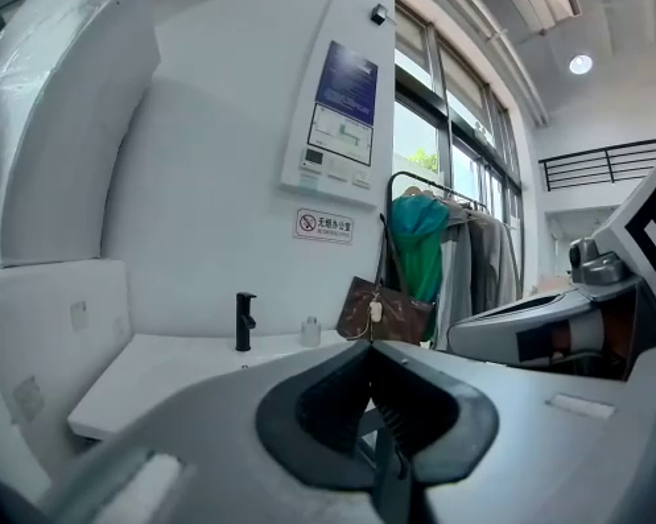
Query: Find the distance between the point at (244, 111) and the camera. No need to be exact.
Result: 24 in
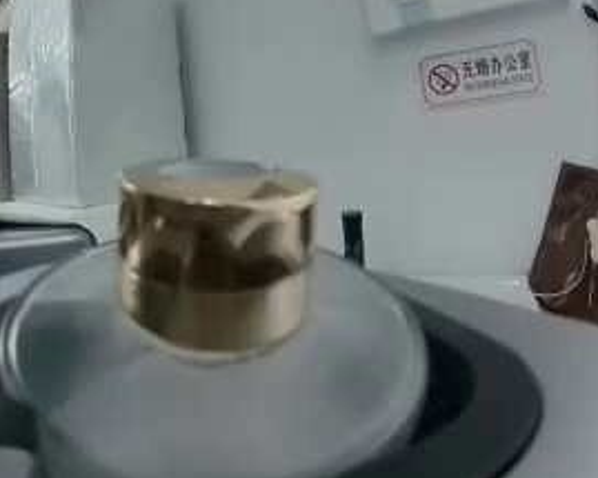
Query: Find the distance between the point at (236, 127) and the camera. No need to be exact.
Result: 34 in
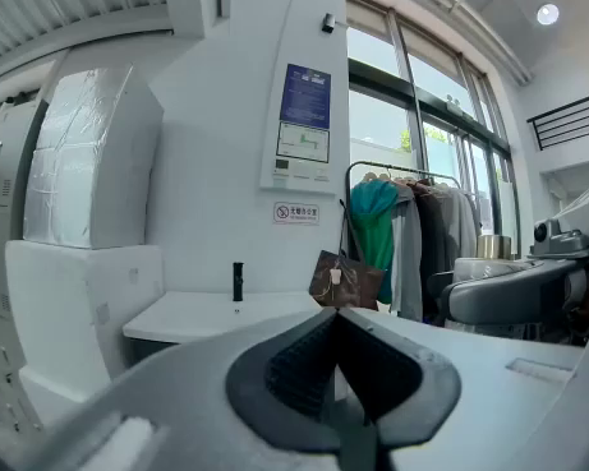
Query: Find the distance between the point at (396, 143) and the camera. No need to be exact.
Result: 59 in
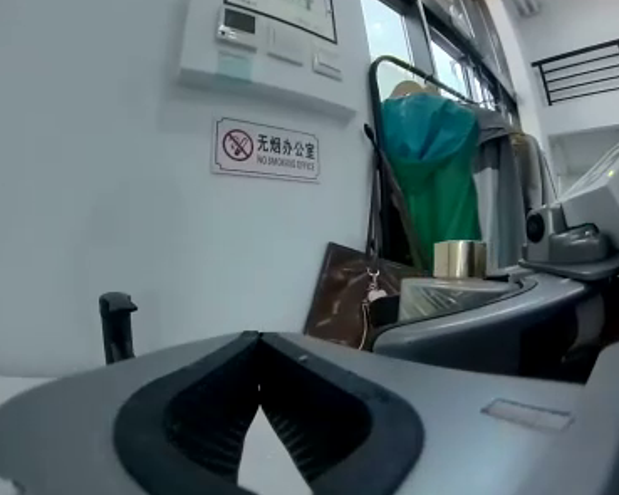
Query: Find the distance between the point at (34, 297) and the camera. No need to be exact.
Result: 10 in
